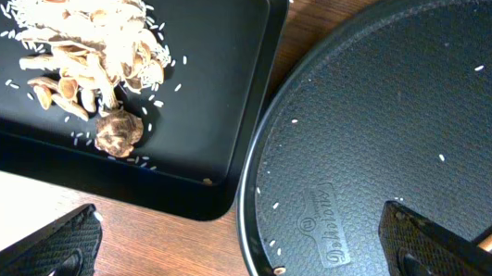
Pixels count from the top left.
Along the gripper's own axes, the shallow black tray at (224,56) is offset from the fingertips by 1.4cm to the left, 0.6cm up and 16.7cm forward.
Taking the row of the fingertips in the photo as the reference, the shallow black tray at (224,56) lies above it.
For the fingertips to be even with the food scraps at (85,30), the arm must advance 16.8cm.
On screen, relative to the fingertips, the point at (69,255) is lower.
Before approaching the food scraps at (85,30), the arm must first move 12.2cm to the left and 2.7cm up.
